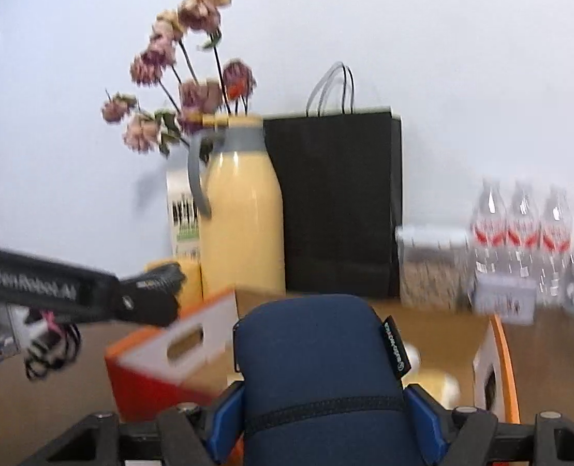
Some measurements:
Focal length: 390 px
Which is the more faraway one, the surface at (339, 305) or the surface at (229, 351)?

surface at (229, 351)

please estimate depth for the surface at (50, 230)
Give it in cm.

122.6

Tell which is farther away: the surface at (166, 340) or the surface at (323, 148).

surface at (323, 148)

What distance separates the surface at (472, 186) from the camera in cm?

64.6

